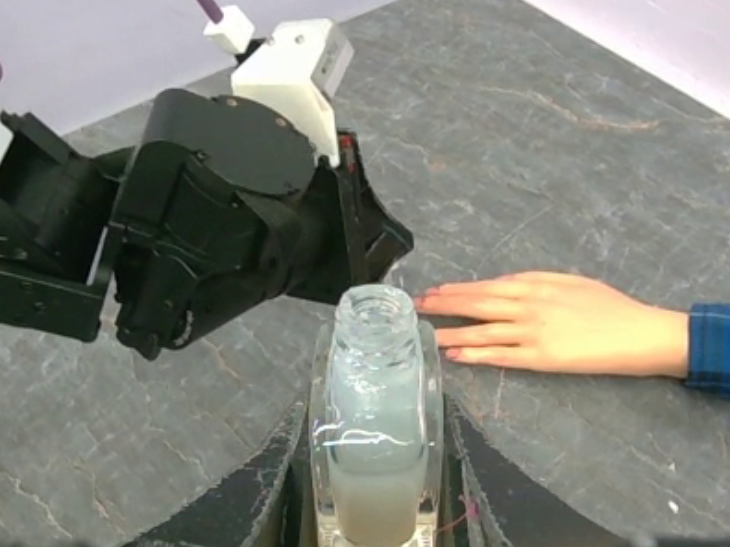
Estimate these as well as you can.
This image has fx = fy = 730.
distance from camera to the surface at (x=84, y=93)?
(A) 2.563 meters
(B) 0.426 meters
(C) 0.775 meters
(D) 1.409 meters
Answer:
(C) 0.775 meters
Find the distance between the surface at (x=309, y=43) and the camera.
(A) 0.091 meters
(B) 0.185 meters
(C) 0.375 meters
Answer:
(C) 0.375 meters
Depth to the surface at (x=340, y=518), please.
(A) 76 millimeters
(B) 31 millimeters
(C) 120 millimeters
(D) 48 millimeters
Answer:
(C) 120 millimeters
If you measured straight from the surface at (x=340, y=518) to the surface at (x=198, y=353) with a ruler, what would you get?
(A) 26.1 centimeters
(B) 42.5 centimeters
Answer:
(B) 42.5 centimeters
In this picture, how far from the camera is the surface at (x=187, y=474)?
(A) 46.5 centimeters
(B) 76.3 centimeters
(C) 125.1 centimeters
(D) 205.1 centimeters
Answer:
(A) 46.5 centimeters
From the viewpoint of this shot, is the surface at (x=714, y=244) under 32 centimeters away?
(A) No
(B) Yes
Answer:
(A) No
